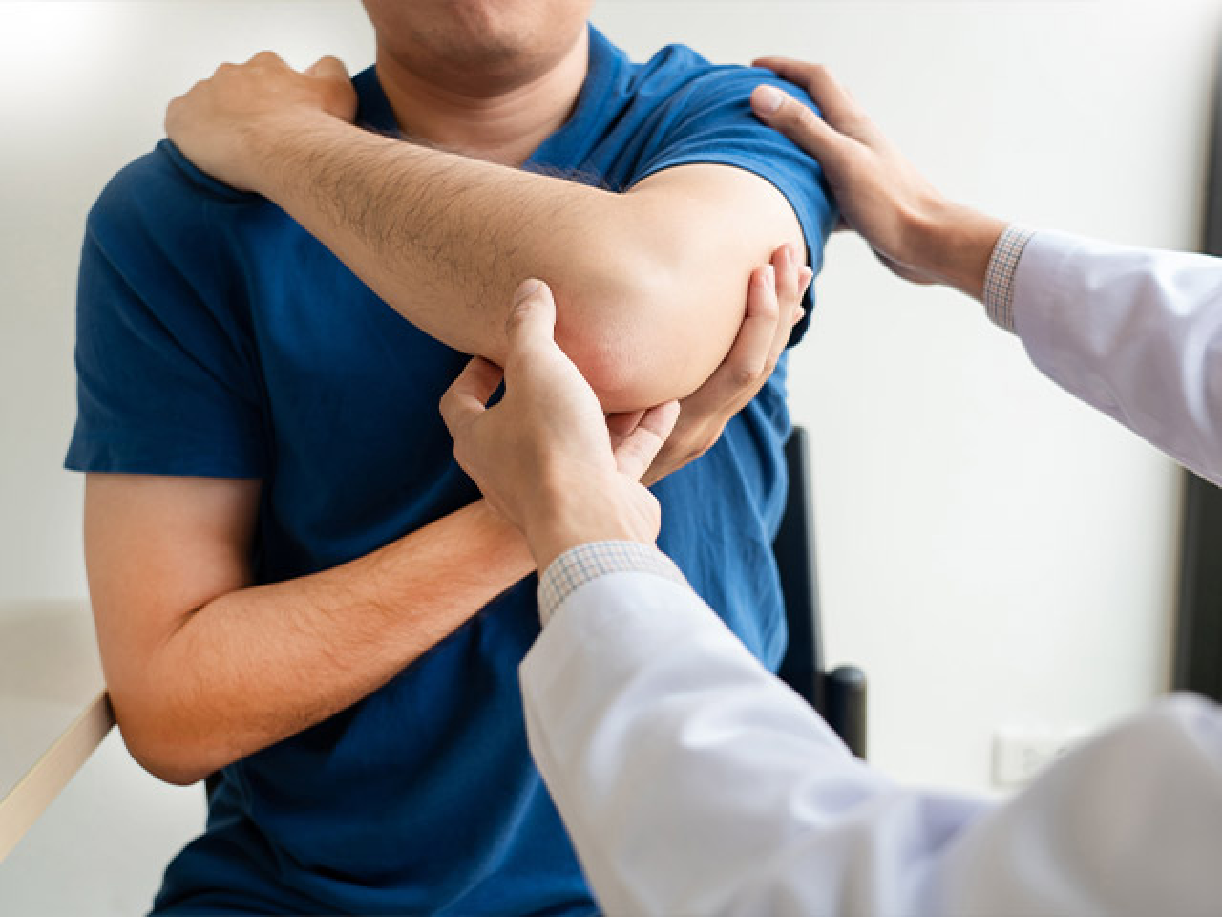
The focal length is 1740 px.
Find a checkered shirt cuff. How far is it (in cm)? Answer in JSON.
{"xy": [596, 568], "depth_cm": 87.1}
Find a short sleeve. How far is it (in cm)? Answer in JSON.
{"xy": [161, 337], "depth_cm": 121.8}
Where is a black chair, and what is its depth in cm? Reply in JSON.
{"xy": [804, 610], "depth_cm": 154.1}
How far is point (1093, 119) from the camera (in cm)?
178.2
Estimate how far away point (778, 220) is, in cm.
110.0
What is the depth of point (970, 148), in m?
1.771
